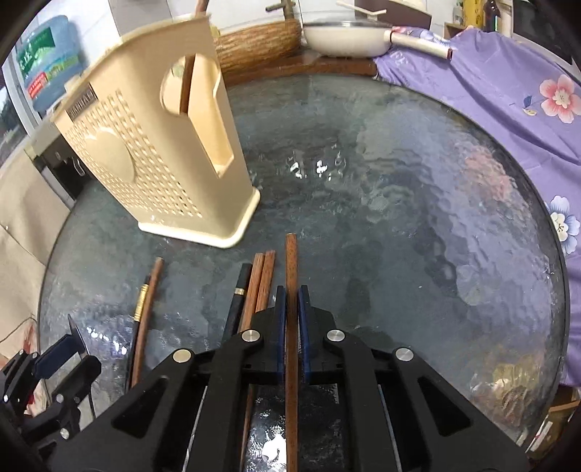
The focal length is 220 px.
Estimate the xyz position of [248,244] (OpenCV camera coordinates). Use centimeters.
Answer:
(-3.3, 0.8, 17.0)

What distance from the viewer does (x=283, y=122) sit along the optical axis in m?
0.279

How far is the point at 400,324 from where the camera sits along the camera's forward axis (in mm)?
118

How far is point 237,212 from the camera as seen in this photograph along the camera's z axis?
167 millimetres

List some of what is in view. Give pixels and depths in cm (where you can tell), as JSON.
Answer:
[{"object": "purple flowered cloth", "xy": [508, 90]}, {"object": "glass table", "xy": [399, 200]}, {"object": "wicker basket", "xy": [258, 43], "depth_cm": 46.6}, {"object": "cream utensil holder", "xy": [145, 145], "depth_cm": 9.2}, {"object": "white pan", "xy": [345, 36]}, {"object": "brown chopstick", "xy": [291, 261]}]

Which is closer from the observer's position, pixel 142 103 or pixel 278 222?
pixel 142 103

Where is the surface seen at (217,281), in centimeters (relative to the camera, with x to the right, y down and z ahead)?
(-5.3, 3.5, 15.6)

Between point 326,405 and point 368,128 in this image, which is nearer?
point 326,405

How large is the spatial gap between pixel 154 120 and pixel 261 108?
0.289 m

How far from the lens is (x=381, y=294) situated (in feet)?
0.429

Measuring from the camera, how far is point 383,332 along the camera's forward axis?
0.117 metres

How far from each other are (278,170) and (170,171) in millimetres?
125

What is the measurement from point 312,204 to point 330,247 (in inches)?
1.71

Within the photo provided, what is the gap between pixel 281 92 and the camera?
1.193ft

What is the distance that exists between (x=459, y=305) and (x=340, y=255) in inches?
3.72

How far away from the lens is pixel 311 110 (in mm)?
290

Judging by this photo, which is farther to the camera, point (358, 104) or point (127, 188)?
point (358, 104)

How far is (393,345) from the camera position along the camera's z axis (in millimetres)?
111
